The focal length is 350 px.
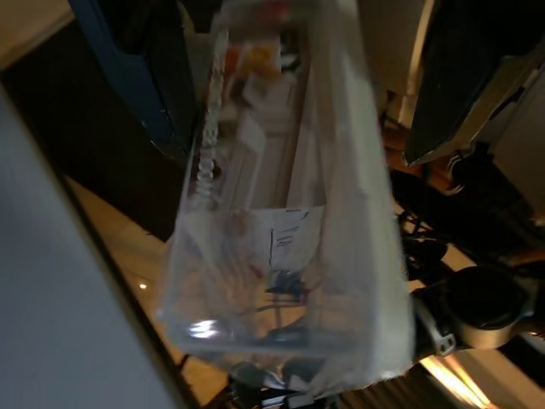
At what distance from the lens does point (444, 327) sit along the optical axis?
0.308m

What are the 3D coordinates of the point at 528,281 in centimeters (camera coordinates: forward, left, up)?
(30.8, -23.0, -7.3)

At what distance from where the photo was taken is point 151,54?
0.214ft

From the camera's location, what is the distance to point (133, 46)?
0.208 feet

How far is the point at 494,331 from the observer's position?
0.292 m

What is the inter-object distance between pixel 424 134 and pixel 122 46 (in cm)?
7.4

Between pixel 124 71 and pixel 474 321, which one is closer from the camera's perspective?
pixel 124 71

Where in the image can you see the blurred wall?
(64, 290)

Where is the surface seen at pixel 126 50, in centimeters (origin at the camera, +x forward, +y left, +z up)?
(6.3, 2.7, 2.7)

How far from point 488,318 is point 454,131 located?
0.929ft

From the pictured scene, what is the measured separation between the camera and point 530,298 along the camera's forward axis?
296 mm

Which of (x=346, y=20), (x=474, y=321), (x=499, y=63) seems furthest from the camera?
(x=474, y=321)

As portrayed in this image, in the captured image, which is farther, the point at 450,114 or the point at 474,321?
the point at 474,321

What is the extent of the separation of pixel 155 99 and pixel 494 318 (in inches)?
13.06

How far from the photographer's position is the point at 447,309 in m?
0.311

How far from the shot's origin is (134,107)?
0.251 ft

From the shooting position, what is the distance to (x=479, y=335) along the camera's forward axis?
29.7 cm
